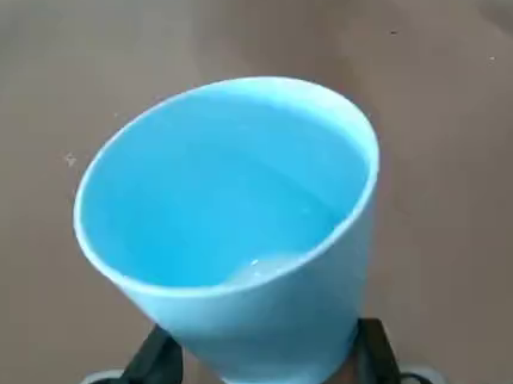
Prompt: Please say distance from gripper finger tip until the blue ceramic cup at (261, 230).
Response: The blue ceramic cup at (261, 230) sits 0.04 m from the gripper's fingertips.

